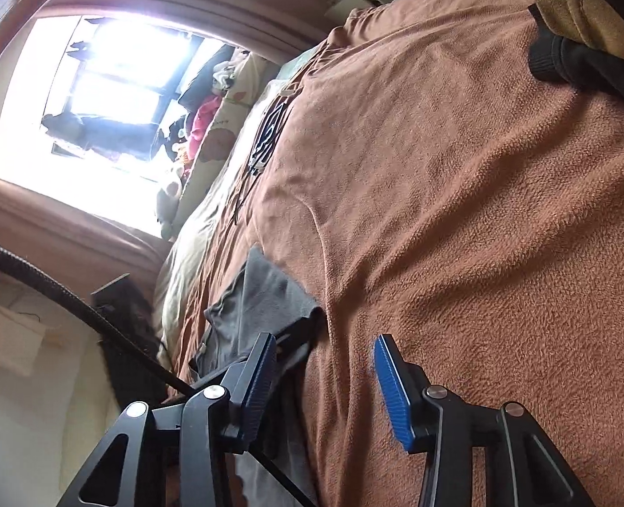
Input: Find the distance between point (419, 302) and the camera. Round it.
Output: Roughly 14 cm.
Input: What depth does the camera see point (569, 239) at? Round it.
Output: Roughly 8 cm.
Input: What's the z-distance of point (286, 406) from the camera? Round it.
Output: Roughly 21 cm.
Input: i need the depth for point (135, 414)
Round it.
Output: Roughly 6 cm.
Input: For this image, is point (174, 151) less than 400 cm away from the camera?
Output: Yes.
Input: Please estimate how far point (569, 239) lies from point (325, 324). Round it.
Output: Roughly 17 cm.
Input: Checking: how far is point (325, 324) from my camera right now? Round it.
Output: Roughly 20 cm.
